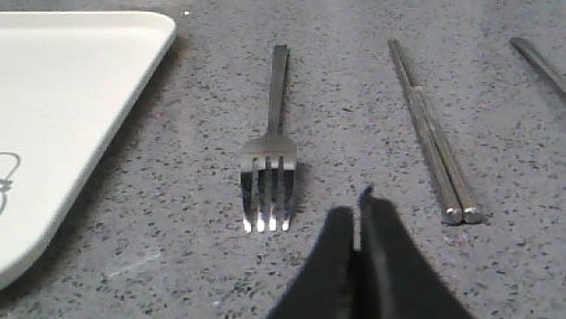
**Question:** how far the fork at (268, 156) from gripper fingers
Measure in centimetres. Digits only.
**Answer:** 16.0

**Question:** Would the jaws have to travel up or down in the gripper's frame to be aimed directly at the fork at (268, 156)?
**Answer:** down

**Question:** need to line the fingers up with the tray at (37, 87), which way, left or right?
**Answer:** left

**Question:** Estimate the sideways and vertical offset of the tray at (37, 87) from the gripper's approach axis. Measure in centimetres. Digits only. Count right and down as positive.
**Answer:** (-18.1, 6.3)

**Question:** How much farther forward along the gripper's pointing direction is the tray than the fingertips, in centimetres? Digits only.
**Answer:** 24.0

